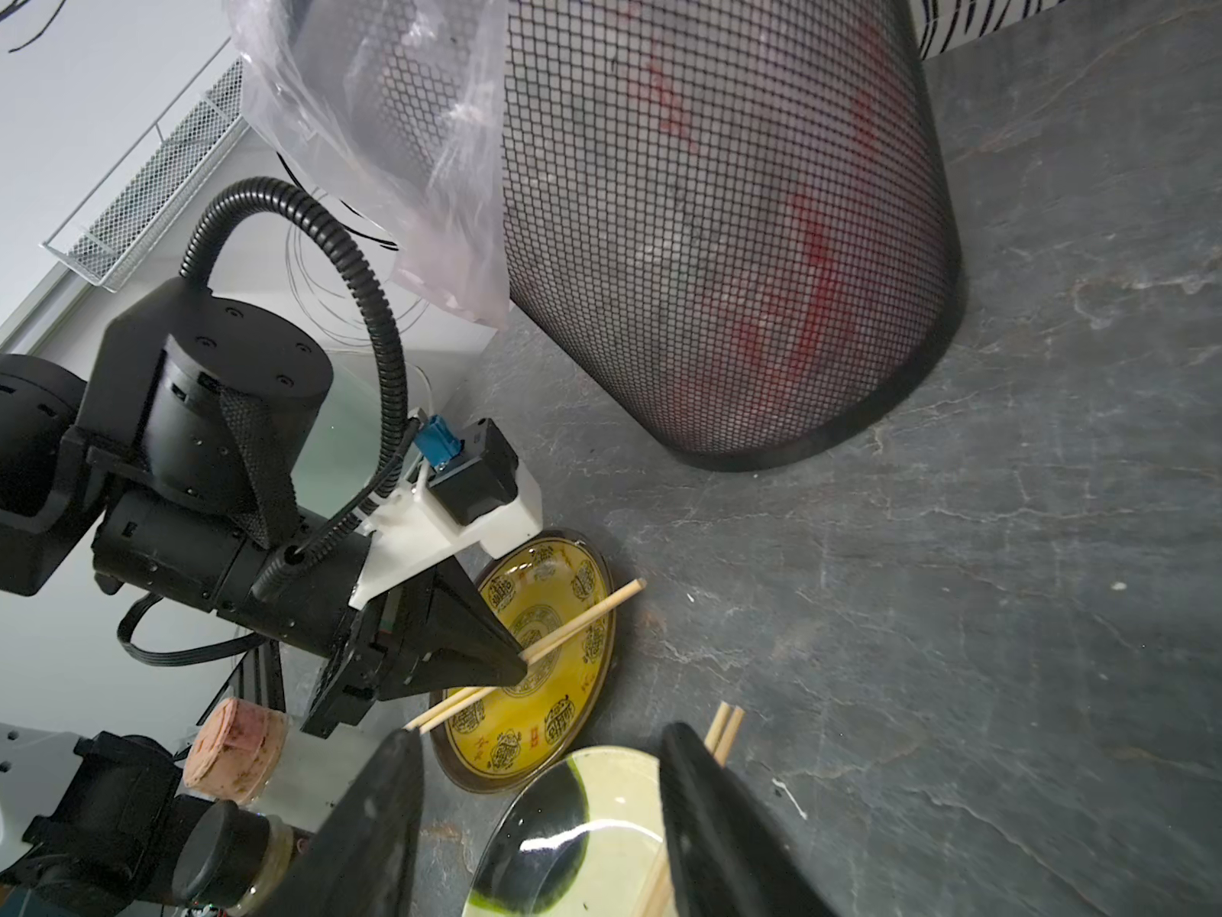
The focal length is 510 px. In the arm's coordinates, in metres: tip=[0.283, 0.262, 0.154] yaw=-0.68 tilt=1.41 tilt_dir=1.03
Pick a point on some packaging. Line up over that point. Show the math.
Packaging: pixel (372, 84)
Spot straight below the gripper: (841, 916)
Offset right in the picture ≈ 0.015 m (as if seen from straight overhead; perspective puts the point's pixel left of the landing spot)
Offset up in the picture ≈ 0.147 m
Picture right, in the arm's axes = (cos(yaw), sin(yaw)) = (cos(-0.68), sin(-0.68)) = (0.778, -0.629)
Picture up, in the arm's axes = (-sin(yaw), cos(yaw)) = (0.629, 0.778)
Move = offset right * picture right + offset up * picture up = 0.015 * (0.778, -0.629) + 0.147 * (0.629, 0.778) = (0.104, 0.105) m
Goal = tip + move = (0.283, 0.262) + (0.104, 0.105) = (0.387, 0.367) m
Length of the move = sqrt(0.104^2 + 0.105^2) = 0.148 m
Lined up already (within 0.02 m)? 0.148 >= 0.02, so no
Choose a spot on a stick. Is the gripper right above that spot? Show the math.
Stick: pixel (469, 695)
Spot straight below the gripper: (841, 916)
Offset right in the picture ≈ -0.151 m
Offset up in the picture ≈ 0.106 m
Picture right, in the arm's axes = (cos(yaw), sin(yaw)) = (cos(-0.68), sin(-0.68)) = (0.778, -0.629)
Picture up, in the arm's axes = (-sin(yaw), cos(yaw)) = (0.629, 0.778)
Move = offset right * picture right + offset up * picture up = -0.151 * (0.778, -0.629) + 0.106 * (0.629, 0.778) = (-0.051, 0.177) m
Goal = tip + move = (0.283, 0.262) + (-0.051, 0.177) = (0.232, 0.439) m
Length of the move = sqrt((-0.051)^2 + 0.177^2) = 0.184 m
Lined up (within 0.02 m)? 0.184 >= 0.02, so no
